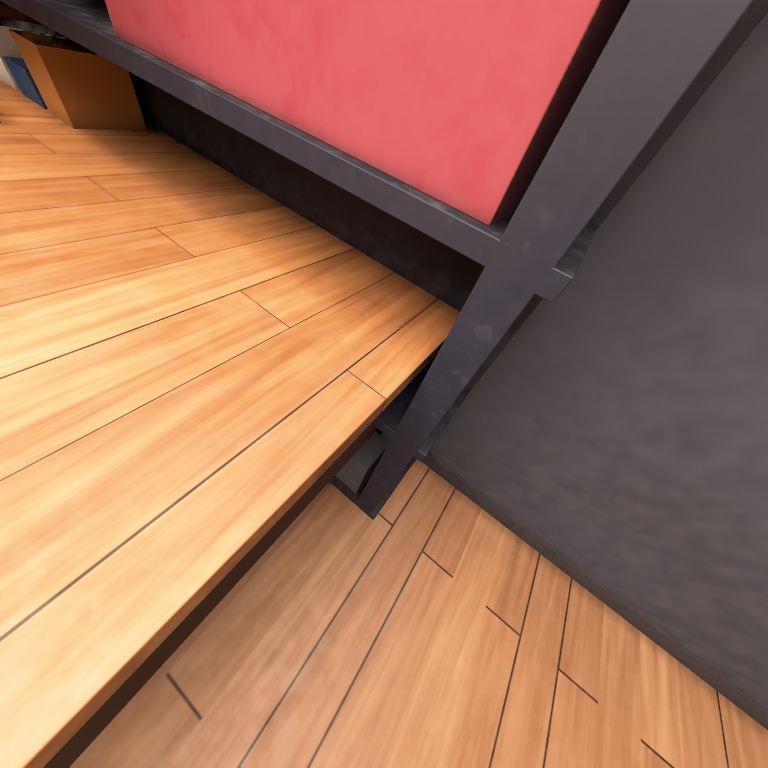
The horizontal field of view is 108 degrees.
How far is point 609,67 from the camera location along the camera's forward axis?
187 millimetres

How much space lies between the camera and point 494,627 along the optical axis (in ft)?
2.93

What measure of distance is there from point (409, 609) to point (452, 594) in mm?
157

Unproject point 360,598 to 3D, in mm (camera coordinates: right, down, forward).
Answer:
(-73, 665, 858)

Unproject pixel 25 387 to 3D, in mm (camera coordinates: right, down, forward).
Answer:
(-380, 4, 293)

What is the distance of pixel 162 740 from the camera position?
2.025 feet

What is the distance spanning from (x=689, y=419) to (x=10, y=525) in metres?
0.99

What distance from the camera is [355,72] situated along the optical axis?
289 millimetres

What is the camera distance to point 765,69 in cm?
33.1

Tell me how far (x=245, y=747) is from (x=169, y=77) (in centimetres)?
131.2

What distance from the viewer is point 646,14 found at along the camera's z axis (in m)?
0.17

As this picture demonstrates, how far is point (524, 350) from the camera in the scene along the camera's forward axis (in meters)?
0.69

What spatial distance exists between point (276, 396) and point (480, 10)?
15.91 inches

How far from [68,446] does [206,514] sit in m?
0.15

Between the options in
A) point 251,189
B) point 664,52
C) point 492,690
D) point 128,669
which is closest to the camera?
point 664,52

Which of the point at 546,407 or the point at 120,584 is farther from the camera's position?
the point at 546,407

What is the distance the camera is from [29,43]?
0.61 m

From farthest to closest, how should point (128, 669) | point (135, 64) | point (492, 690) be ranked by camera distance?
point (492, 690) > point (135, 64) > point (128, 669)

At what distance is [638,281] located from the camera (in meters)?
0.50

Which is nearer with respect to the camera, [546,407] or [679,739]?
[546,407]

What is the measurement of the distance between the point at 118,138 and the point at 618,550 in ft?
6.06

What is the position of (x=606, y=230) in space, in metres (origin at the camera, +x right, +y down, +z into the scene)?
(0.390, -0.269, 0.485)

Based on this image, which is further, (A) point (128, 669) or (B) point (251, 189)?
(B) point (251, 189)
